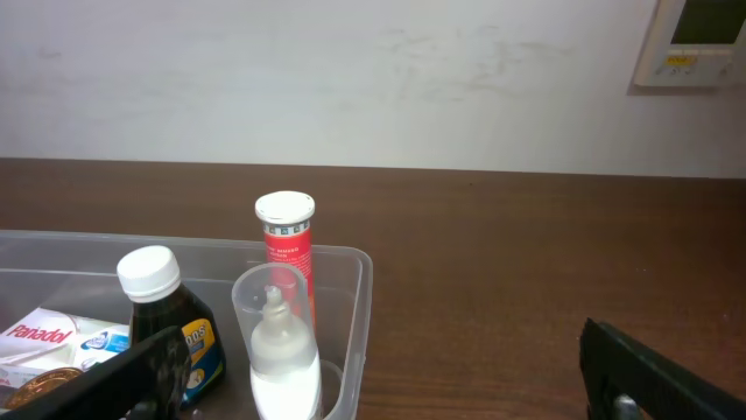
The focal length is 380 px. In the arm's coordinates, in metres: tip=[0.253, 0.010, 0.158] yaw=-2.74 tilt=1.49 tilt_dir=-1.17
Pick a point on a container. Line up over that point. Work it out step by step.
Container: at (58, 266)
Where the gripper would land: below the image
Gap right in the image: about -0.243 m
Gap up in the image: about 0.167 m
Image right, in the arm's axes = (cos(yaw), sin(yaw)) = (cos(-2.74), sin(-2.74)) = (-0.920, -0.391)
Image up, in the arm's axes = (-sin(yaw), cos(yaw)) = (0.391, -0.920)
Move = gap right * image right + gap up * image up = -0.243 * (-0.920, -0.391) + 0.167 * (0.391, -0.920) = (0.289, -0.059) m
New position = tip + move = (0.253, 0.010) + (0.289, -0.059) = (0.542, -0.049) m
Distance to move = sqrt(0.289^2 + (-0.059)^2) = 0.295 m
Lined up already (within 0.02 m)? 0.295 >= 0.02, so no
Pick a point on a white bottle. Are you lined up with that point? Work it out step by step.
White bottle: at (286, 368)
Where the gripper would land: below the image
Gap right in the image: about -0.036 m
Gap up in the image: about 0.041 m
Image right, in the arm's axes = (cos(yaw), sin(yaw)) = (cos(-2.74), sin(-2.74)) = (-0.920, -0.391)
Image up, in the arm's axes = (-sin(yaw), cos(yaw)) = (0.391, -0.920)
Move = gap right * image right + gap up * image up = -0.036 * (-0.920, -0.391) + 0.041 * (0.391, -0.920) = (0.049, -0.024) m
New position = tip + move = (0.253, 0.010) + (0.049, -0.024) = (0.302, -0.014) m
Distance to move = sqrt(0.049^2 + (-0.024)^2) = 0.055 m
Lined up (within 0.02 m)? 0.055 >= 0.02, so no
